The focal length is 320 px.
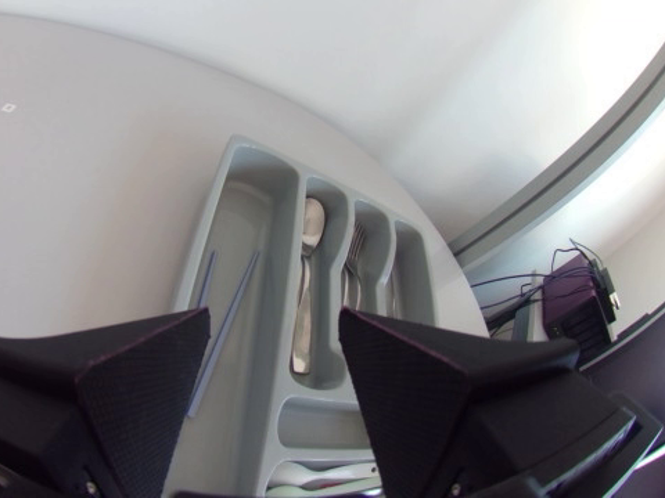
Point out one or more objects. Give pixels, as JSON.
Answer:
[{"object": "spoon", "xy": [308, 277]}]

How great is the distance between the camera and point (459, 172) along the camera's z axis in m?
0.74

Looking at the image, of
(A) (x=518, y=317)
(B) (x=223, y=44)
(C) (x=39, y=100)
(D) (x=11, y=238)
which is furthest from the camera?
(A) (x=518, y=317)

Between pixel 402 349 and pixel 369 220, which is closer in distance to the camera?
pixel 402 349

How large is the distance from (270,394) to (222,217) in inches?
7.37

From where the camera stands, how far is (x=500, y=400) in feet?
0.17

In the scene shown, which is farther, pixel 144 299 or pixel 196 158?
pixel 196 158

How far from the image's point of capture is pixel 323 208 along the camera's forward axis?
1.219 ft

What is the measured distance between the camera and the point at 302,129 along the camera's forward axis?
501 millimetres

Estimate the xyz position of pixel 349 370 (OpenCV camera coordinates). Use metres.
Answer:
(0.007, 0.043, 0.107)

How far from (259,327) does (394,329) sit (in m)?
0.20

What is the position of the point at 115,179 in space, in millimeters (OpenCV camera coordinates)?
(-213, -69, 254)

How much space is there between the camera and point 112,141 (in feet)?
0.89

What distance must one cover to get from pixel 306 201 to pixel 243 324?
0.525 feet

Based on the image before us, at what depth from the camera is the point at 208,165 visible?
0.34m

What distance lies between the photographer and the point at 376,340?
0.09m

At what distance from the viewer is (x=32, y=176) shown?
0.632 feet

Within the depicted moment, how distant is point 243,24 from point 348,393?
54.6 centimetres
